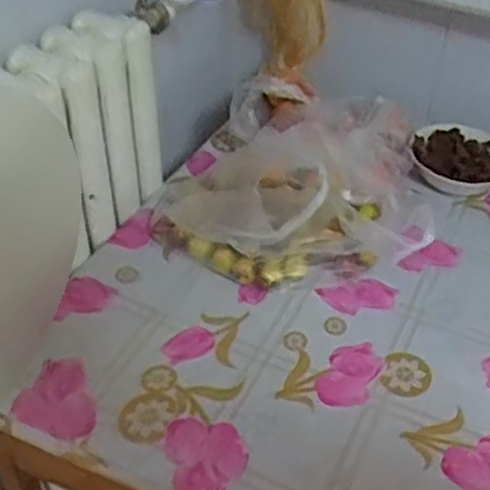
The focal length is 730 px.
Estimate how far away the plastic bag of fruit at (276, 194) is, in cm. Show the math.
Endpoints: (152, 215), (431, 215)
Physical size ≈ 38.6 cm
Size in pixels = 431 - 152 = 279 px
Depth = focal length * physical size / size in pixels = 730 * 38.6 / 279 = 101.0 cm
